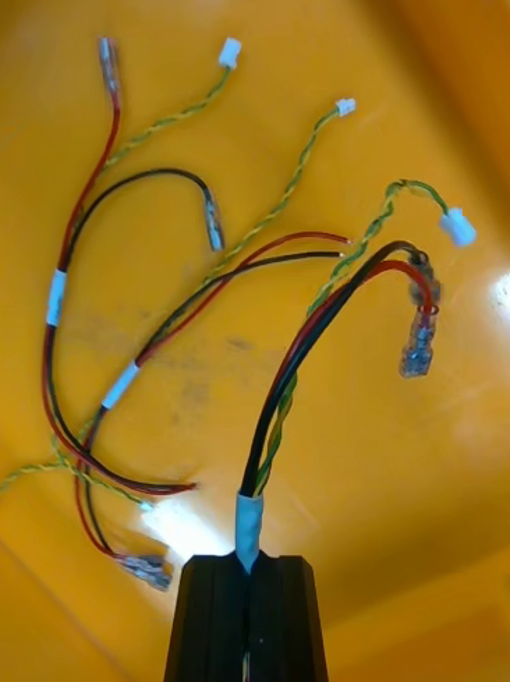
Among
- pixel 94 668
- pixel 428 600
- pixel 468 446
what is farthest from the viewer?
pixel 94 668

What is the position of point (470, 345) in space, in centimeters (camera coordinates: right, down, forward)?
(8.0, 0.1, 20.5)

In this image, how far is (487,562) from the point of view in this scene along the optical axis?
0.24 m

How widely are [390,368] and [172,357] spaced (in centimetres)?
8.5

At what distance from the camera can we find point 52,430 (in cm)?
23.6

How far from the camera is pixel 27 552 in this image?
26.4 centimetres

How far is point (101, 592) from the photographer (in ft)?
0.89

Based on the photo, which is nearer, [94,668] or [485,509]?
[485,509]

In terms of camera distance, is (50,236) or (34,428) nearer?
(50,236)

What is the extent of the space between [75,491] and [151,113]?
16.3cm

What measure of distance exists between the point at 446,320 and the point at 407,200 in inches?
1.85

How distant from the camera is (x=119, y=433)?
233 millimetres

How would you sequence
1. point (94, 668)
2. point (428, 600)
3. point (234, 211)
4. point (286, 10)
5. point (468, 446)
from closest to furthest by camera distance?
point (286, 10), point (234, 211), point (468, 446), point (428, 600), point (94, 668)

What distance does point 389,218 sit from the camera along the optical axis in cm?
18.9

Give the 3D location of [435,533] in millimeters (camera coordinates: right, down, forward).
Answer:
(76, 81, 238)

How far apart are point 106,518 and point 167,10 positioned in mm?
207

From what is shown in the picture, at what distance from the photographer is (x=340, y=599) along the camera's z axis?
0.26 meters

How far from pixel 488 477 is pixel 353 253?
10.9 centimetres

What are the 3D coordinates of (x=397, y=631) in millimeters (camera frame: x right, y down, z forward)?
(61, 123, 241)

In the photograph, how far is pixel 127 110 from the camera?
0.18 m

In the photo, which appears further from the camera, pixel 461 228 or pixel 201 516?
pixel 201 516

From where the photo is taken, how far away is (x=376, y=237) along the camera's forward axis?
0.631 ft

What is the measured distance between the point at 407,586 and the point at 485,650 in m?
0.04
